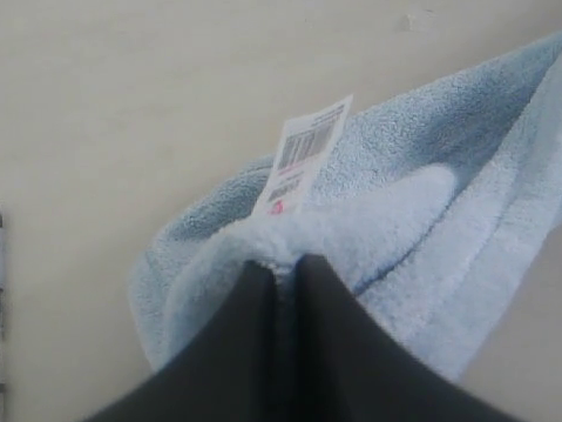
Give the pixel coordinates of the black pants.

I don't see any black pants in this image.

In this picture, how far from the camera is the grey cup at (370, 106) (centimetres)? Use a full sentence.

I don't see the grey cup anywhere in the frame.

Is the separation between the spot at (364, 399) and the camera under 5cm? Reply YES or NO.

NO.

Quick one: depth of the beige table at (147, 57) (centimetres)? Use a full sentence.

The distance between the lens and the beige table at (147, 57) is 41.5cm.

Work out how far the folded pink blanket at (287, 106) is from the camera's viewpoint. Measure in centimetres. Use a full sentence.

I don't see any folded pink blanket in this image.

